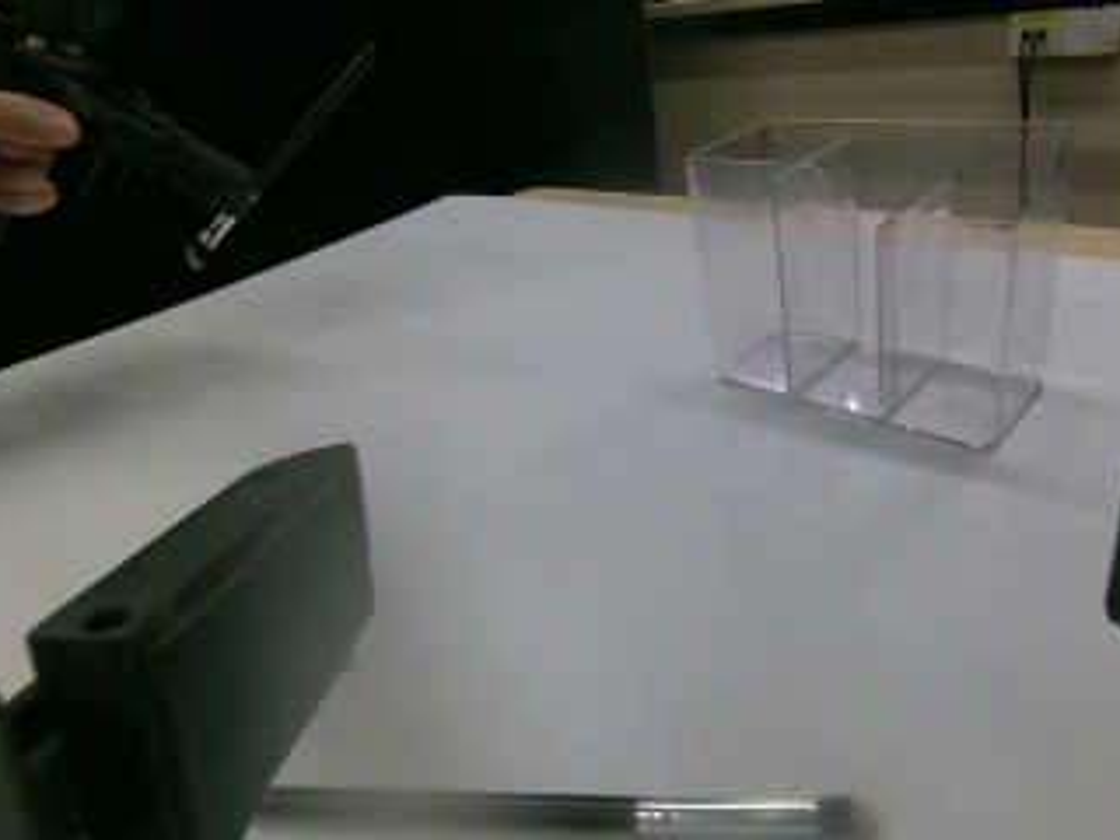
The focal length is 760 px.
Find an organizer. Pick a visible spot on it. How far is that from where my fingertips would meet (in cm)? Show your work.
Where the fingertips would meet: pixel (727, 462), depth ≈ 11.2 cm
Organizer: pixel (876, 222), depth ≈ 25.6 cm
Ahead = object depth - fingertip depth = 25.6 - 11.2 = 14.4 cm
Right of the fingertips ≈ 6.2 cm
Down from the fingertips ≈ -7.2 cm
Total distance = √(ahead² + right² + down²) = √(14.4² + 6.2² + (-7.2)²) = 17.3 cm
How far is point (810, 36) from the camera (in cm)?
149.6
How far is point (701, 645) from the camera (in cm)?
21.9
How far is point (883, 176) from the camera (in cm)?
30.2
